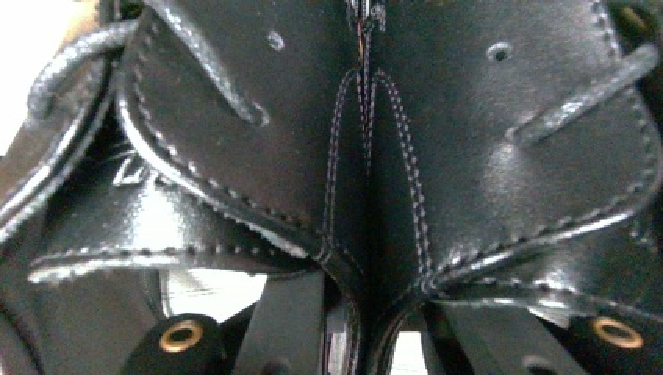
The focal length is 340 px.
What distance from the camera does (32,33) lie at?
246 millimetres
